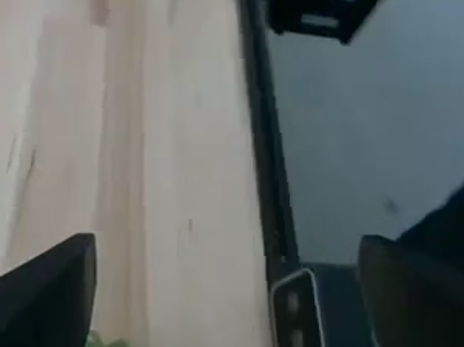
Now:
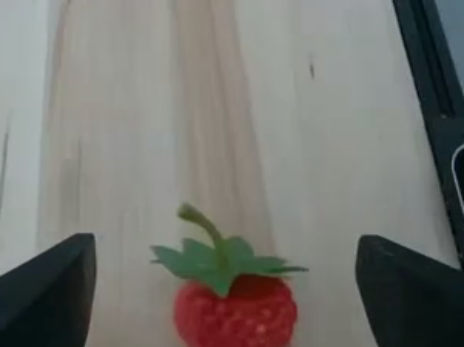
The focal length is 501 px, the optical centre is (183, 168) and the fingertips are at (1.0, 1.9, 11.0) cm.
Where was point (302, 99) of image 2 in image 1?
[181, 247]
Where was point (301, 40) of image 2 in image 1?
[186, 206]
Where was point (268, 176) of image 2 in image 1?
[151, 299]
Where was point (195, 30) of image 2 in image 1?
[114, 197]
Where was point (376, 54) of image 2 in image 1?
[238, 213]
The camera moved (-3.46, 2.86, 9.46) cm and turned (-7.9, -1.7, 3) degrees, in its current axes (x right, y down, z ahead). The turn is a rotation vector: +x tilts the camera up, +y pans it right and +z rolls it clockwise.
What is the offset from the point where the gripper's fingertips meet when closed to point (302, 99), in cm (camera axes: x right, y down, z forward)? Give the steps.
Match in image 1: (181, 247)
Lens distortion: small
Without the rotation = (181, 247) rotated by (7.9, 1.7, -3) degrees = (198, 177)
Parallax in x = 198 - 302 = -104 px
Pixels from centre = 198 - 183 = 15 px
Depth = (focal length * move right - pixels from centre * move ahead) / parallax = (501 * (-3.46) - 15 * 9.46) / (-104) = (-1733.46 - 141.9) / (-104) = -1875.36 / (-104) = 18.0 cm
Right of the camera = (x - centre x) * depth / focal length = (302 - 183) * 18.0 / 501 = 4.3 cm
Down from the camera = (y - centre y) * depth / focal length = (99 - 168) * 18.0 / 501 = -2.5 cm
From the fingertips = (right, down, depth) - fingertips = (4.3, -2.5, 18.0) - (1.0, 1.9, 11.0) = (3.3, -4.4, 7.0) cm
Would closing now pinch that exact spot? no
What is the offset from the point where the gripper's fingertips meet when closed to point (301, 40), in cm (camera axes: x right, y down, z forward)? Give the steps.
Match in image 1: (186, 206)
Lens distortion: small
Without the rotation = (186, 206) rotated by (7.9, 1.7, -3) degrees = (201, 136)
Parallax in x = 201 - 301 = -100 px
Pixels from centre = 201 - 183 = 18 px
Depth = (focal length * move right - pixels from centre * move ahead) / parallax = (501 * (-3.46) - 18 * 9.46) / (-100) = (-1733.46 - 170.28) / (-100) = -1903.74 / (-100) = 19.0 cm
Right of the camera = (x - centre x) * depth / focal length = (301 - 183) * 19.0 / 501 = 4.5 cm
Down from the camera = (y - centre y) * depth / focal length = (40 - 168) * 19.0 / 501 = -4.9 cm
From the fingertips = (right, down, depth) - fingertips = (4.5, -4.9, 19.0) - (1.0, 1.9, 11.0) = (3.5, -6.8, 8.0) cm
Would closing now pinch that exact spot? no
